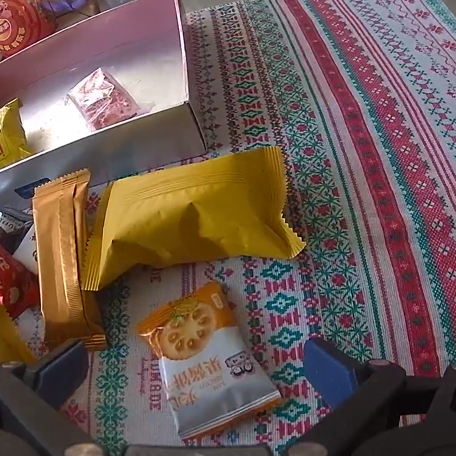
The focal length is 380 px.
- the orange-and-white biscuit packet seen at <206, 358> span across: 43 millimeters
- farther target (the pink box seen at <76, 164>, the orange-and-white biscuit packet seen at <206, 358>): the pink box
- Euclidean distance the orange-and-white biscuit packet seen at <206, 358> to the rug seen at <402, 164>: 162 millimeters
